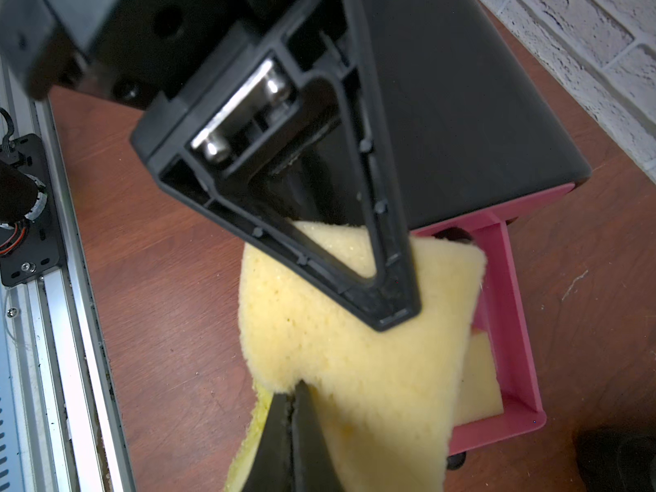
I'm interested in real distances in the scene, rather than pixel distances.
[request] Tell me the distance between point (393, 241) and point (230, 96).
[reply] 5.6 cm
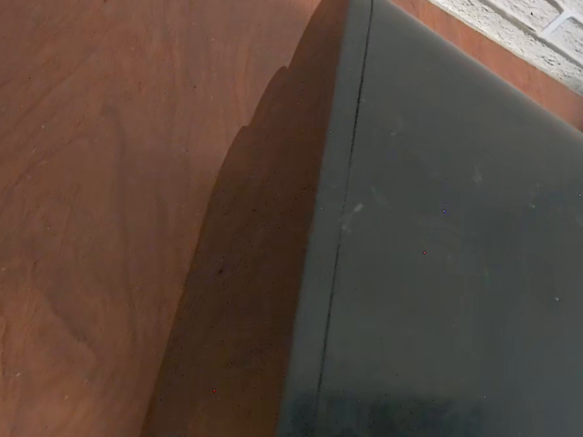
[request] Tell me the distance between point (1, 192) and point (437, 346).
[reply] 24.4 cm
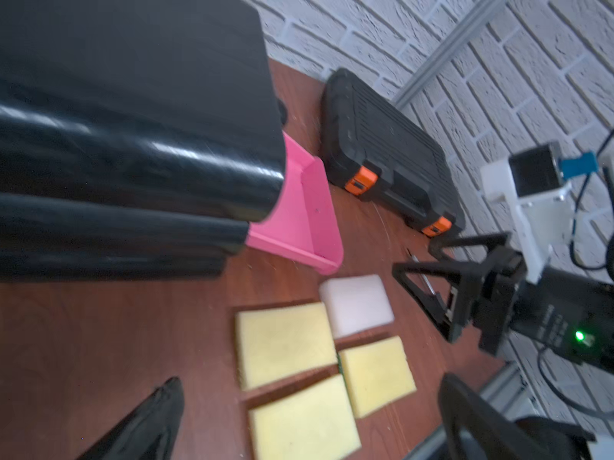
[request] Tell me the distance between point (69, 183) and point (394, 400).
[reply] 37.8 cm
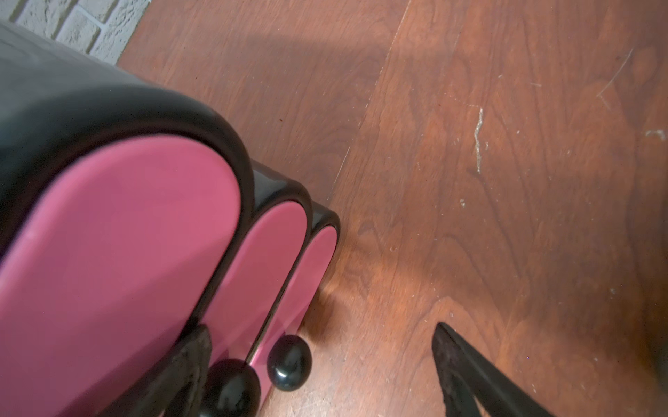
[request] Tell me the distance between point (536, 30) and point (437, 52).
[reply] 7.2 cm
